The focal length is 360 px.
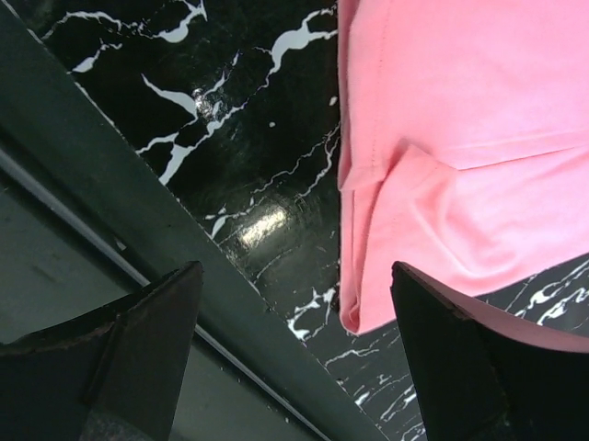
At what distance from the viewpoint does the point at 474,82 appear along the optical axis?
0.590ft

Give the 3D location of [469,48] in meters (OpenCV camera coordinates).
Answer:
(0.082, -0.084, 0.170)

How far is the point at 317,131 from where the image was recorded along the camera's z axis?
165 millimetres

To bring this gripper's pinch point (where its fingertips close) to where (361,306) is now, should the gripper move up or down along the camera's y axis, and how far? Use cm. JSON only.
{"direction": "down", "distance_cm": 2.8}

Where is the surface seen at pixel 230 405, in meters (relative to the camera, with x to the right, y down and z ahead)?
(-0.042, 0.112, 0.220)

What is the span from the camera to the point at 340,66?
0.153 m

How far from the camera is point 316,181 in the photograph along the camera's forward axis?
6.95 inches

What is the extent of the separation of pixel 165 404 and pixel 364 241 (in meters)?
0.127

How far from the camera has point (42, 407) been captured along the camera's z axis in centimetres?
6.1

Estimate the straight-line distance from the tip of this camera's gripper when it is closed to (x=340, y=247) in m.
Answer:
0.058

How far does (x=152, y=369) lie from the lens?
0.102 meters

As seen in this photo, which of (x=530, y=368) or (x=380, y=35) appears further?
(x=380, y=35)

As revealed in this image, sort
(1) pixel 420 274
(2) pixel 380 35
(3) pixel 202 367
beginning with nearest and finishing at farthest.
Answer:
1. (1) pixel 420 274
2. (2) pixel 380 35
3. (3) pixel 202 367

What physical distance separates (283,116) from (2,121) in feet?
0.334

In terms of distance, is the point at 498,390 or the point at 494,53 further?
the point at 494,53

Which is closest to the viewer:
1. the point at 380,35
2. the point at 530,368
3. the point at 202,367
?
the point at 530,368

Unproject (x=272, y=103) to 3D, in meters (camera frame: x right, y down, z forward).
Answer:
(-0.011, -0.051, 0.152)

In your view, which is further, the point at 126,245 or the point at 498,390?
the point at 126,245

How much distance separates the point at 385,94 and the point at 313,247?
0.084m

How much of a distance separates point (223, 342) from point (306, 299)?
52 mm

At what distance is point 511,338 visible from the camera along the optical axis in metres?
0.072

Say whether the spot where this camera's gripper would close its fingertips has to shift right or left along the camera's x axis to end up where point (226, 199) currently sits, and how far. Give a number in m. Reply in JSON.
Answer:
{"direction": "left", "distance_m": 0.030}

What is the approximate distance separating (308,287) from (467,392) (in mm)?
125

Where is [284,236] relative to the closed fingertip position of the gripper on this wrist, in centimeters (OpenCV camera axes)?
(-0.5, -1.3, 3.5)

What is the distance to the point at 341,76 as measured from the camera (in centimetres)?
15.5

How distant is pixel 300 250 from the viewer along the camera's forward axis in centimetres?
19.2

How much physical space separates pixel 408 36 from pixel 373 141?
47 millimetres
